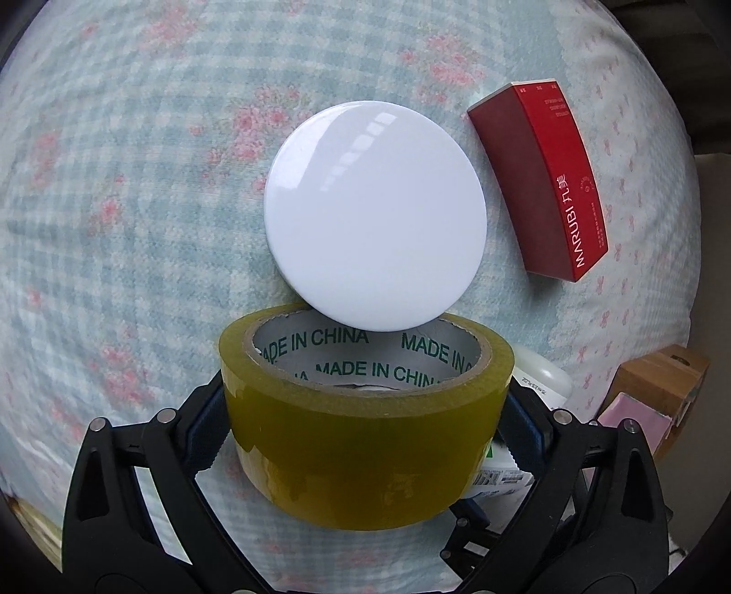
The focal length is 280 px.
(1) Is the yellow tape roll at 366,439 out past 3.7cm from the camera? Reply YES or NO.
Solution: YES
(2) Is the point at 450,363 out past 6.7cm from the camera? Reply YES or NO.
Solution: YES
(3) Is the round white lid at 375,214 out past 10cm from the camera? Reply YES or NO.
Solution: NO
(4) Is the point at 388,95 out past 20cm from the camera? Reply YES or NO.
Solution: NO
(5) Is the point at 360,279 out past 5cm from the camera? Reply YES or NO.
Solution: YES
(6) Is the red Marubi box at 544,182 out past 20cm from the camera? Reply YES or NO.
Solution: NO
